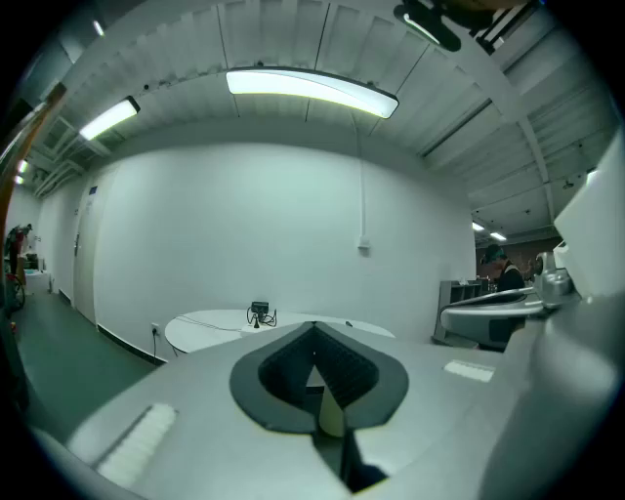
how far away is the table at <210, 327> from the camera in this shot 576 millimetres
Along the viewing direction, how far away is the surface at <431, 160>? 1377 millimetres
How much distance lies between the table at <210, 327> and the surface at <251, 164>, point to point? 1222 millimetres
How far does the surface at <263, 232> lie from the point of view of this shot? 1056 millimetres
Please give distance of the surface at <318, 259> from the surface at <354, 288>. 361 millimetres
